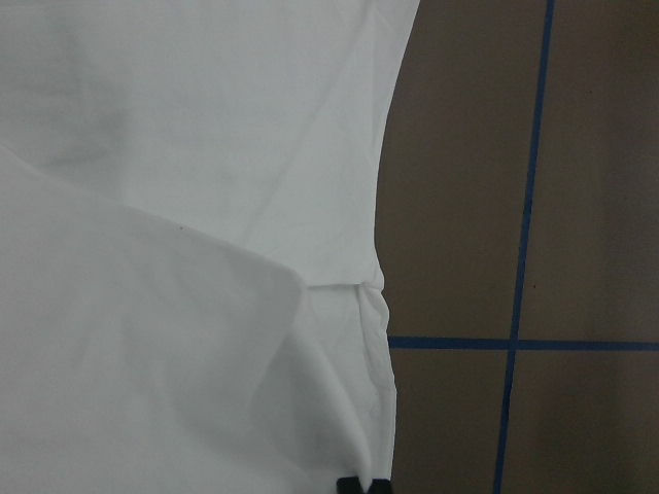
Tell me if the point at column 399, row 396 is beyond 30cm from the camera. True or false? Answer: True.
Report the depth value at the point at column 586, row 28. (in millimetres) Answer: Roughly 485mm.
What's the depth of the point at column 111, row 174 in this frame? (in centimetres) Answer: Roughly 28.5cm.
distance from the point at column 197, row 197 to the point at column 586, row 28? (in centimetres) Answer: Roughly 43.4cm.
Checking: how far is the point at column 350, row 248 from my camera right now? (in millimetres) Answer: Roughly 358mm.
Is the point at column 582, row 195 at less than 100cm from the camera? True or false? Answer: True.
